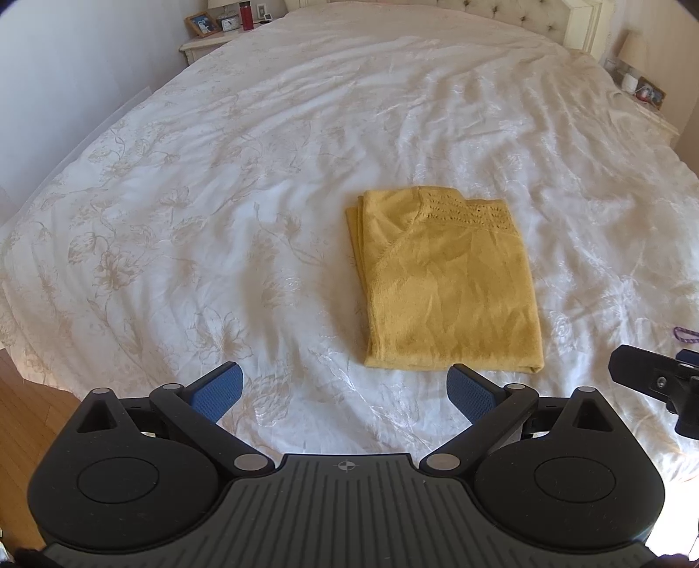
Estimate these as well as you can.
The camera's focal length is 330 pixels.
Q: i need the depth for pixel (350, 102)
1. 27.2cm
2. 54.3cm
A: 2
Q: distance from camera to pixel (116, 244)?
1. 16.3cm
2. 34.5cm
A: 2
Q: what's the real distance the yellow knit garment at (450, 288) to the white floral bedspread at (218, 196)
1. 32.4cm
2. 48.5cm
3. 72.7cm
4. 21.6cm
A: 1
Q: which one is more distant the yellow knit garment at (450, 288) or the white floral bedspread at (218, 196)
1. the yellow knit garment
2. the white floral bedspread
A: 2
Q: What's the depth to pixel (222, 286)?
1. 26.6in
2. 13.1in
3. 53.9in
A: 2
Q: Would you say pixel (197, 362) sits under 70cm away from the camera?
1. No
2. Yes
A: 2
